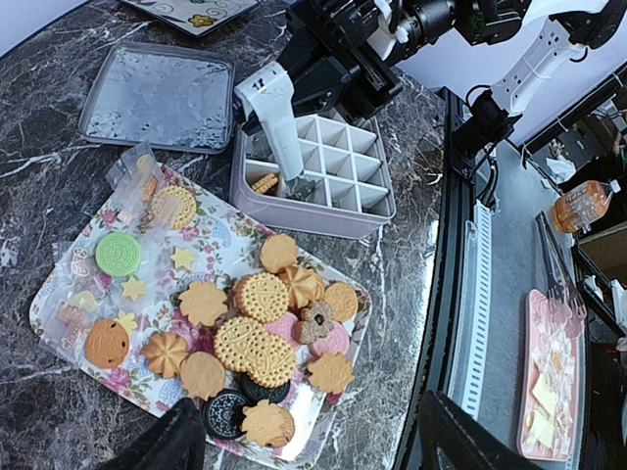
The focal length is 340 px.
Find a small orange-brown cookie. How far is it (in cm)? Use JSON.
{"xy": [268, 426], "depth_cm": 25.8}
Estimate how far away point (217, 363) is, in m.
0.26
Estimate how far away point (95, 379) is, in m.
0.22
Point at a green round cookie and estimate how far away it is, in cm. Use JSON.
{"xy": [119, 250], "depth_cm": 28.1}
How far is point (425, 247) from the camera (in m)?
0.46
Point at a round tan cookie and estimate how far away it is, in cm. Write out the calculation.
Pixel: (279, 250)
Edges: (260, 261), (295, 243)
Apparent span = sqrt((295 - 260)^2 + (261 - 243)^2) = 39 px
Physical span: about 4.0 cm
Depth = focal length * physical span / apparent span = 340 * 4.0 / 39 = 34.9 cm
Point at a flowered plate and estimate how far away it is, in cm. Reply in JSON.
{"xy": [225, 239], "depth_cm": 34.0}
